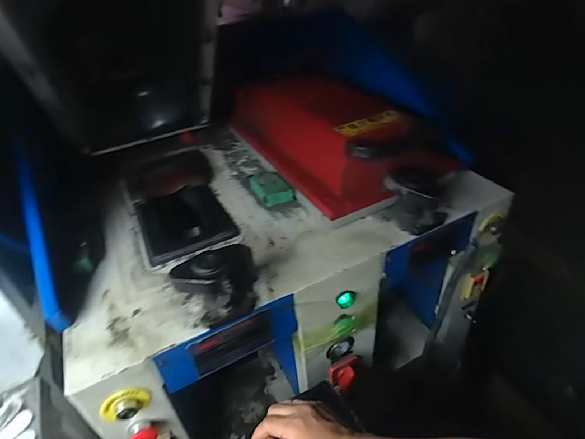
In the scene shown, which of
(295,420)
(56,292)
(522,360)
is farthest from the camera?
(522,360)

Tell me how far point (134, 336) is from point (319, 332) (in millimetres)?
289

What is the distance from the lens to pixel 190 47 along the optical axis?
63.9 cm

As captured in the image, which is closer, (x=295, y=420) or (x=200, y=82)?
(x=295, y=420)

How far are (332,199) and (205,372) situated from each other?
1.102ft

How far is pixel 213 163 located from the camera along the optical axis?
2.800 feet

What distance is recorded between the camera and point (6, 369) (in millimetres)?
622

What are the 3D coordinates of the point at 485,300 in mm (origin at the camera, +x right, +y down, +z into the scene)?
(771, 323, 1477)

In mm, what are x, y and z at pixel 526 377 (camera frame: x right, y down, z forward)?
(896, 603, 1416)

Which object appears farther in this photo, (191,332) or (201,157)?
(201,157)

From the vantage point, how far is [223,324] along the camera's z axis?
49.7 centimetres

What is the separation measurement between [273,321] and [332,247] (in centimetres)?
15.1

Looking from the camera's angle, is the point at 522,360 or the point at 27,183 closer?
the point at 27,183

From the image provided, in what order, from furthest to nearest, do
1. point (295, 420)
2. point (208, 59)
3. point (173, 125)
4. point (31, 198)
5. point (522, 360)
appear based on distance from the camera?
1. point (522, 360)
2. point (173, 125)
3. point (208, 59)
4. point (31, 198)
5. point (295, 420)

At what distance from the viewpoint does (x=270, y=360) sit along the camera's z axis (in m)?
0.872

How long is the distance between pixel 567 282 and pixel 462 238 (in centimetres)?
72.7

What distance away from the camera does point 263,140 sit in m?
0.841

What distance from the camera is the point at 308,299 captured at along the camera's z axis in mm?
556

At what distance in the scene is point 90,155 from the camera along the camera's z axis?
80.9 centimetres

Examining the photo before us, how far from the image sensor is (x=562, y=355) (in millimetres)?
1260

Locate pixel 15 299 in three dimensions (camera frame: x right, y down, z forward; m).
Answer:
(-0.431, 0.124, 0.576)

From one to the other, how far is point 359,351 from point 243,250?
0.351 meters

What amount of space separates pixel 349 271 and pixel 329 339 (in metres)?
0.153
